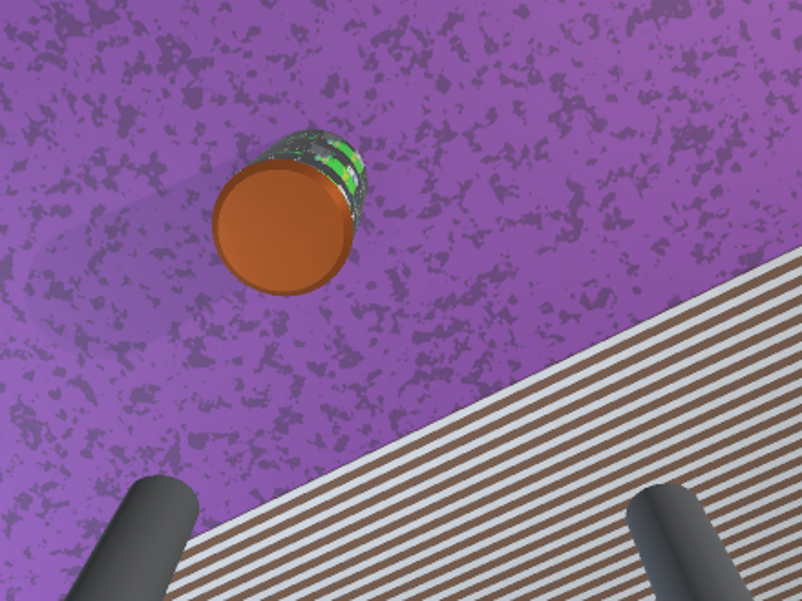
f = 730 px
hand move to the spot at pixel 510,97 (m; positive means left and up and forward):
(-0.056, 0.025, 0.339)
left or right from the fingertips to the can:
left
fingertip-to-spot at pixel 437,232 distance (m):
0.339
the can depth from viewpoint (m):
0.335
